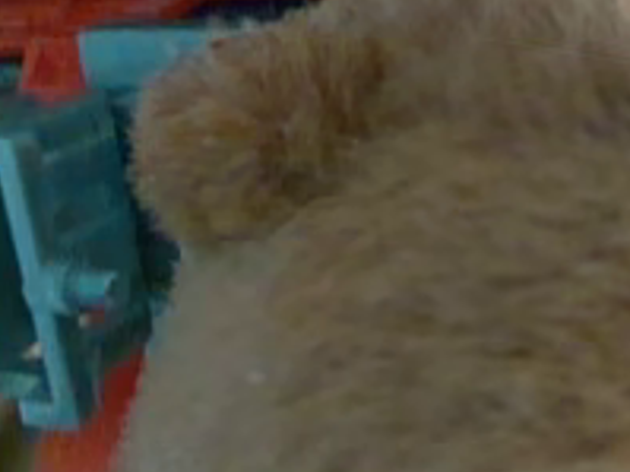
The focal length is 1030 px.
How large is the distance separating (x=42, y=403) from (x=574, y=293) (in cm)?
6.0

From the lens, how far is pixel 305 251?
0.210 ft

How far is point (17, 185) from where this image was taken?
91mm

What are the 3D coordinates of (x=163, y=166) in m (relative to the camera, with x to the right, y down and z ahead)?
(-0.010, -0.005, 0.069)

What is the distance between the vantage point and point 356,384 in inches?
2.32

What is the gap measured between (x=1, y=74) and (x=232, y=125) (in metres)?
0.07

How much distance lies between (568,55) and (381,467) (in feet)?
0.09

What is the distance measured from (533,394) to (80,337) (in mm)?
54

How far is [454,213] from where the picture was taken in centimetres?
6.0

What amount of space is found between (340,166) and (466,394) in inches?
0.70

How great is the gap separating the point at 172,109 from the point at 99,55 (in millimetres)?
37

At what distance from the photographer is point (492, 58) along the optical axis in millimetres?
64

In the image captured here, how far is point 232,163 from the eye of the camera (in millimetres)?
67

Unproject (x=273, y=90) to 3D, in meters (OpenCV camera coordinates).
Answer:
(-0.002, -0.009, 0.068)

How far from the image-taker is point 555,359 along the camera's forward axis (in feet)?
0.18

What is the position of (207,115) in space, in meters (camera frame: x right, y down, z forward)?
(-0.007, -0.008, 0.068)

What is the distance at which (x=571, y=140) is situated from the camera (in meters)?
0.06

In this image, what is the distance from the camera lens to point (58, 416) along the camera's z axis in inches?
3.89
